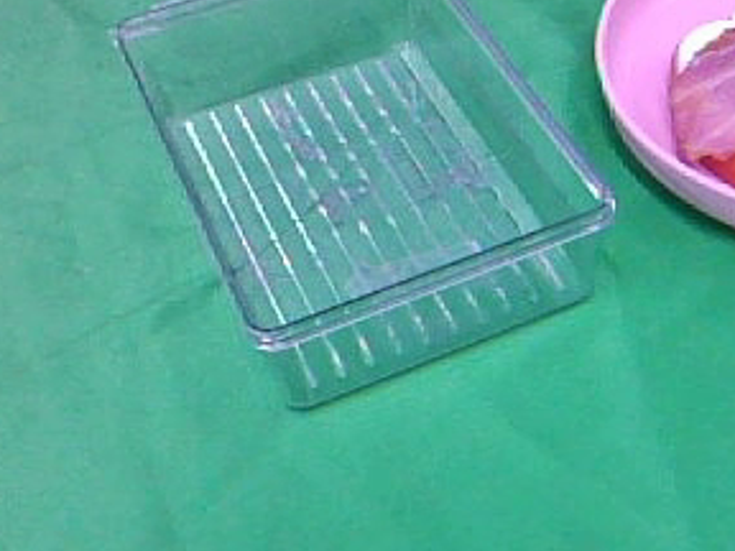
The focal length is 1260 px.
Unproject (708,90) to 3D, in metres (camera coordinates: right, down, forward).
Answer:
(0.134, -0.073, 0.488)

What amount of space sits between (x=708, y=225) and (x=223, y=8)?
0.715ft

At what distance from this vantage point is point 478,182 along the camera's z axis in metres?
0.510

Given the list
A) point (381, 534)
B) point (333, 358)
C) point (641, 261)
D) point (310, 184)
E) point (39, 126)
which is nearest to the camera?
point (381, 534)

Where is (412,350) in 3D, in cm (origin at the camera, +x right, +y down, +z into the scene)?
(1.6, 2.7, 44.4)

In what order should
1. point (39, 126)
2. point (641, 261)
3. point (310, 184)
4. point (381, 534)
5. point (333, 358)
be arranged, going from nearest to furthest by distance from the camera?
point (381, 534) → point (333, 358) → point (641, 261) → point (310, 184) → point (39, 126)

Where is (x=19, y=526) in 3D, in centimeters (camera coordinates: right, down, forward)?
(-11.3, 8.3, 42.8)

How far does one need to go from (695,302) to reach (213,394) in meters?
0.178

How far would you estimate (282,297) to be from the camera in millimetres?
481

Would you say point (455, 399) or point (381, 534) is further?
point (455, 399)

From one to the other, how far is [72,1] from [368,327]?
0.282 m

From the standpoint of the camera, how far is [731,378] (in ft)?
1.411

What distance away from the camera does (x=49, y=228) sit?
522 mm

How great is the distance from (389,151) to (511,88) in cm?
7.2

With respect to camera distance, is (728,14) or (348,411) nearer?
(348,411)

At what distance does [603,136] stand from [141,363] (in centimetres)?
20.7

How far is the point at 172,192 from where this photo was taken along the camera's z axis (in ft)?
1.731

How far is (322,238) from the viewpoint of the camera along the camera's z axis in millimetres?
500

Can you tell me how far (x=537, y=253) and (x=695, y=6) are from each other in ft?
0.626

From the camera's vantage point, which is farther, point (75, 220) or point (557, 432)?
point (75, 220)

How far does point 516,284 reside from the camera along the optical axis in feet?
1.450

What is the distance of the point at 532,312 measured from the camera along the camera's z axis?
17.91 inches

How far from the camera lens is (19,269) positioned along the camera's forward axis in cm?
50.8
